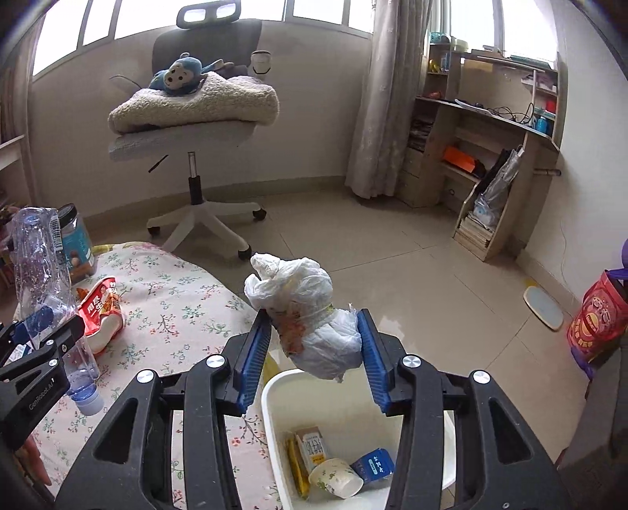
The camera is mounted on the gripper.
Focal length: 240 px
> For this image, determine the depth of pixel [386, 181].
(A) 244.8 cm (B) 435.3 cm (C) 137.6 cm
C
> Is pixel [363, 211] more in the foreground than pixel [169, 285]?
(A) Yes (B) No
B
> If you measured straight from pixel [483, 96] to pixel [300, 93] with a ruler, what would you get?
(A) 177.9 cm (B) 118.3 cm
B
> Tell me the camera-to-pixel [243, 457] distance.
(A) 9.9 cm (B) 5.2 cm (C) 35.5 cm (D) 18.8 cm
D
